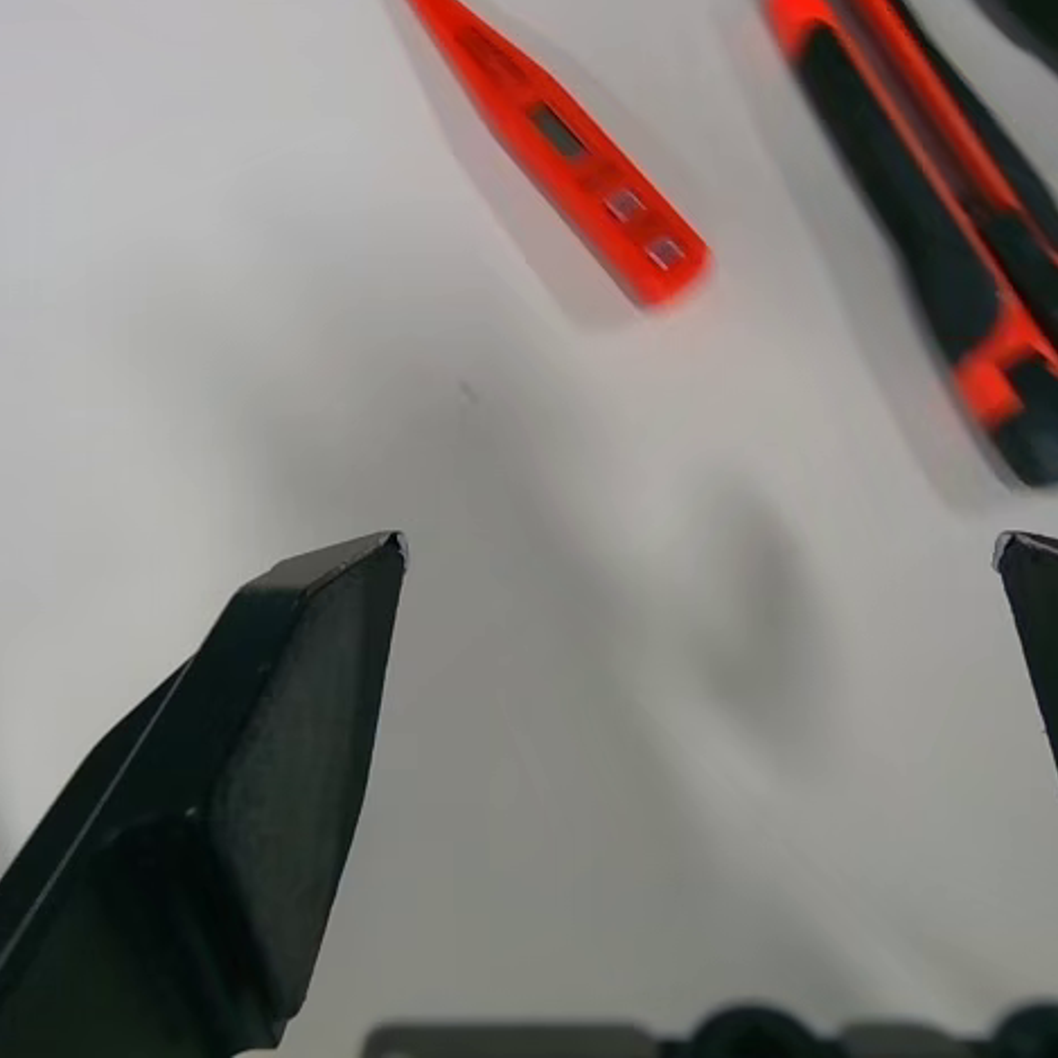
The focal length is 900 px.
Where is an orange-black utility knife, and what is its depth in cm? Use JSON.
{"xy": [1027, 325], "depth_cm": 16.6}
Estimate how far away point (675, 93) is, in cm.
17.1
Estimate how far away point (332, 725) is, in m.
0.079
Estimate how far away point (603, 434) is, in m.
0.160
